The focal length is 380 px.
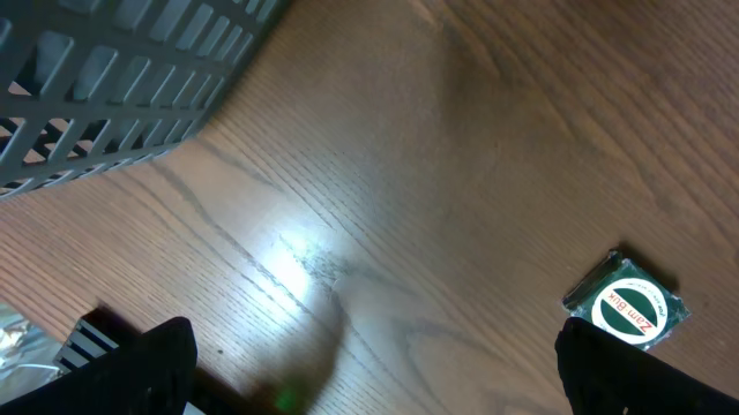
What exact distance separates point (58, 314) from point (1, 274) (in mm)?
66

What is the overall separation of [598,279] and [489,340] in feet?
0.342

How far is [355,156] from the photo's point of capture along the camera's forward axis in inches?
12.33

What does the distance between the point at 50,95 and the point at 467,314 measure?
0.311m

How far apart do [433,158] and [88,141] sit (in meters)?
0.228

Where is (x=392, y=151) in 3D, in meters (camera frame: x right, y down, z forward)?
(0.017, -0.047, 0.310)

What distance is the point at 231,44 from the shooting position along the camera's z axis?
24.4 centimetres

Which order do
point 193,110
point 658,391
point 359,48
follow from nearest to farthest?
point 658,391 < point 193,110 < point 359,48

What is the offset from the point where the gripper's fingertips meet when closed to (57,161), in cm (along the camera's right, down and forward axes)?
(-14.3, -5.5, 7.4)

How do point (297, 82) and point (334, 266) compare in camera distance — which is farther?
point (334, 266)

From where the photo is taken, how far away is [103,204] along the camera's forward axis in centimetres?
34.0

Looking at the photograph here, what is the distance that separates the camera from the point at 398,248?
324mm

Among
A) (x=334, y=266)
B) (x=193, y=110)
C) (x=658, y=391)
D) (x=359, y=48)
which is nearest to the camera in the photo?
(x=658, y=391)

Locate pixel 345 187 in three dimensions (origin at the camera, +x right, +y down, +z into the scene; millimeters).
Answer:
(-22, -18, 319)

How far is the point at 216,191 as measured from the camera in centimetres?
32.9

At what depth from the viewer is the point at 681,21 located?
27.6cm

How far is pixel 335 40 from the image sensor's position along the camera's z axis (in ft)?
0.979

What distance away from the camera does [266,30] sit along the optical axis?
0.958 feet

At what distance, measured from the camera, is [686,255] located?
1.000 ft

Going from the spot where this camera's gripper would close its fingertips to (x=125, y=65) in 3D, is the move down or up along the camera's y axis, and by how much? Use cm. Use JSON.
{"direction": "up", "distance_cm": 9.8}

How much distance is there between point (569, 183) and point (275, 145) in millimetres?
245

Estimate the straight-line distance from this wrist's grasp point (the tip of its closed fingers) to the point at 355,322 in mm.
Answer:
254

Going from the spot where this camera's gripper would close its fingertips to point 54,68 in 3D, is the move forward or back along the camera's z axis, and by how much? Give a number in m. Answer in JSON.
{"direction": "forward", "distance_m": 0.039}

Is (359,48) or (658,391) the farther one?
(359,48)

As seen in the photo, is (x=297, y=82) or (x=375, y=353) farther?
(x=375, y=353)

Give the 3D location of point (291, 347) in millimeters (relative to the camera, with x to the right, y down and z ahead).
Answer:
(-75, 130, 350)

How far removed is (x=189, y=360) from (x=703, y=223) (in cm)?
37.6
